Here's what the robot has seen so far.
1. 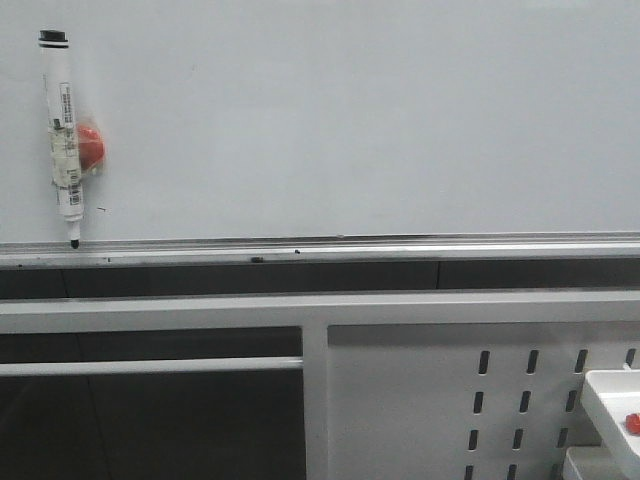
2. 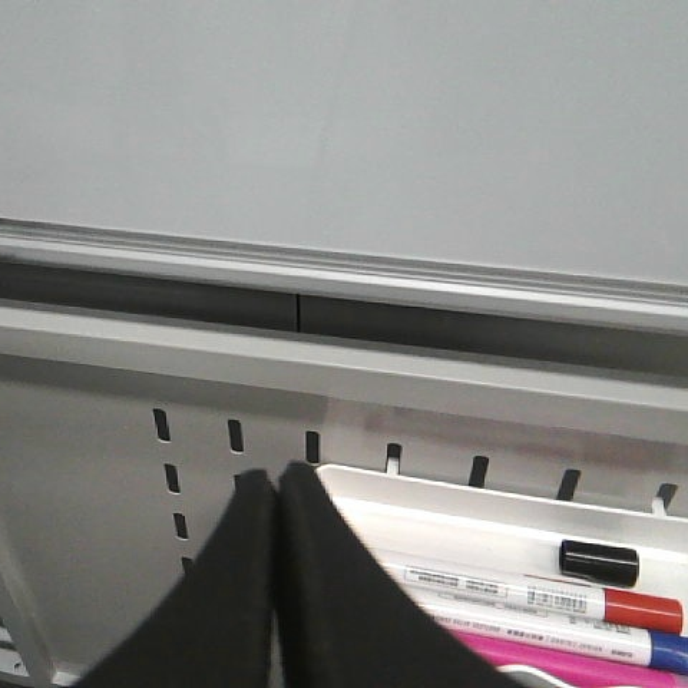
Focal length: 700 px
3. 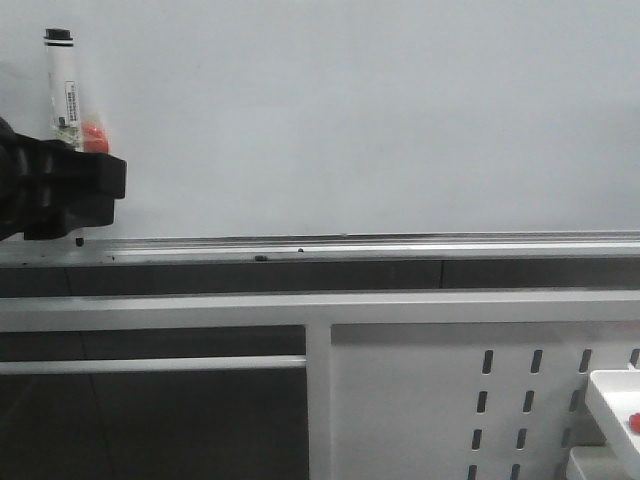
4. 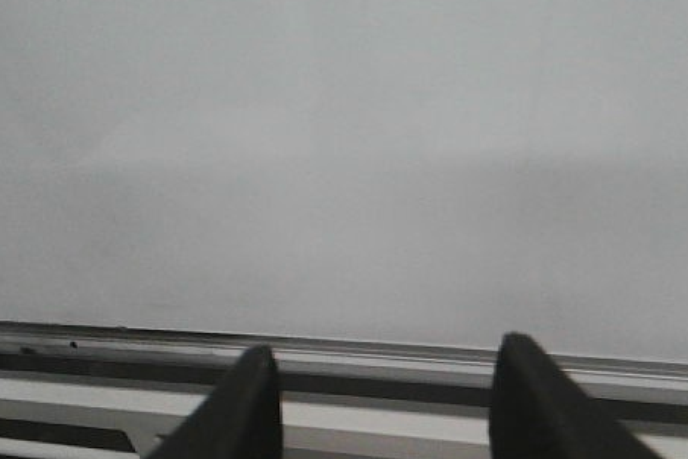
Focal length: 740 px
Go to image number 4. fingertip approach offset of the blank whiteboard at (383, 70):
147 mm
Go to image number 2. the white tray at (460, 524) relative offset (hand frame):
89 mm to the right / 138 mm down / 188 mm forward
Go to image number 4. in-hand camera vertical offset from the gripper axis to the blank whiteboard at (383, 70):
22 mm up
